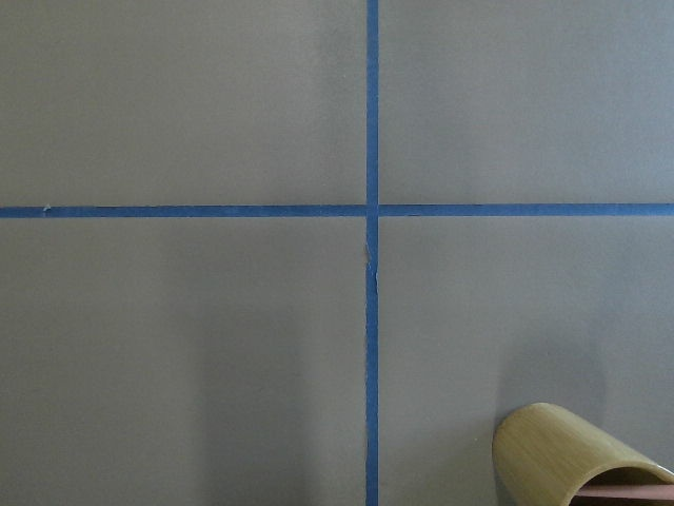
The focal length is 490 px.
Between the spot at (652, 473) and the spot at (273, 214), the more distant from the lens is the spot at (273, 214).
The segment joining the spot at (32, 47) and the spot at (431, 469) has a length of 50.8 cm.
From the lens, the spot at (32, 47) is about 43.9 cm away.
